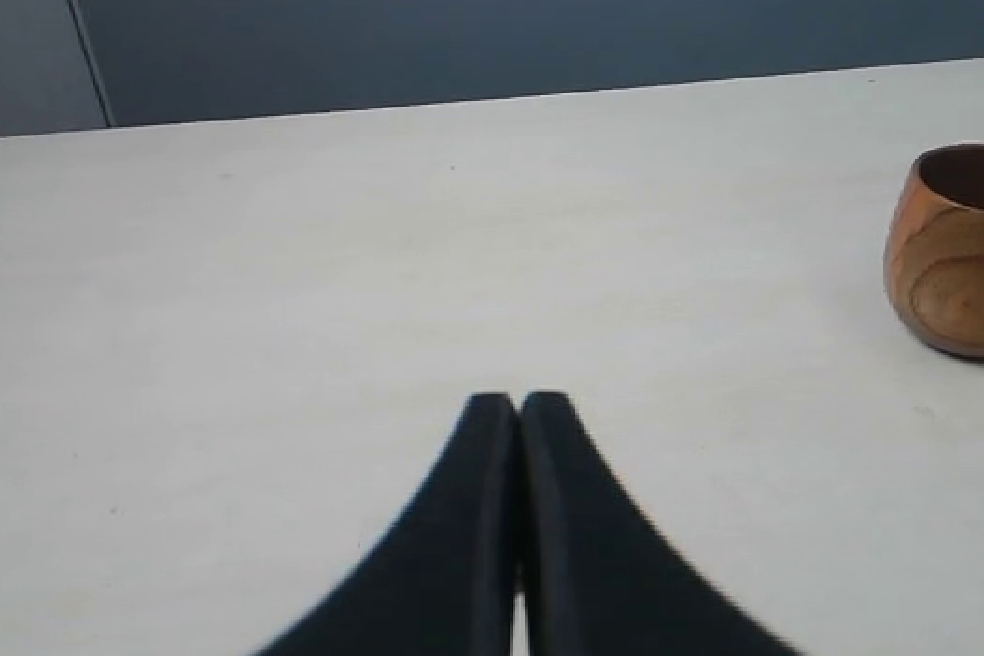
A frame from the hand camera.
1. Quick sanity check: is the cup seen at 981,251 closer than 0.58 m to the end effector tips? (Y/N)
Y
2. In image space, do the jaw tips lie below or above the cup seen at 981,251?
below
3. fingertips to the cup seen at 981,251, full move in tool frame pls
0.187 m to the right / 0.070 m down / 0.240 m forward
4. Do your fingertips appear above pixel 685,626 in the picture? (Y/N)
Y
